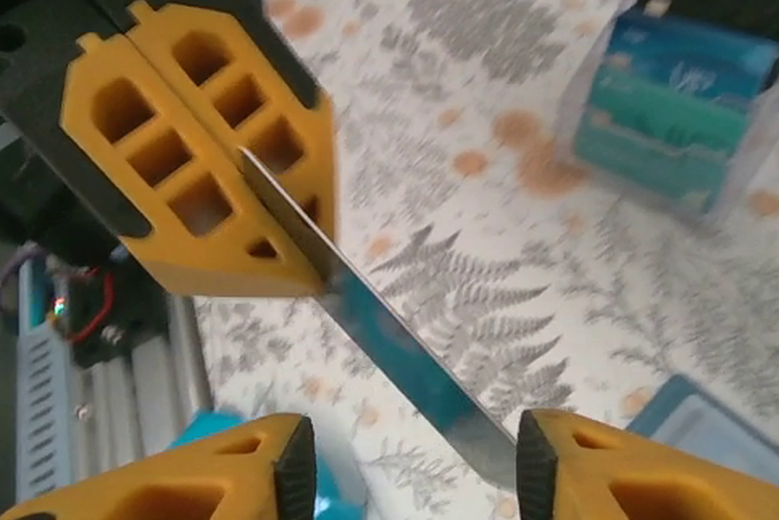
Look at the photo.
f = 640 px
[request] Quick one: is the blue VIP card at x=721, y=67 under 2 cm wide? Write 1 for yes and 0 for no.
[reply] 0
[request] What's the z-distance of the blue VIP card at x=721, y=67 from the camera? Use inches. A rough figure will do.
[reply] Approx. 13 in.
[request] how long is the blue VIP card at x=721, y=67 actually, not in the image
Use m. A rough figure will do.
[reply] Approx. 0.09 m.
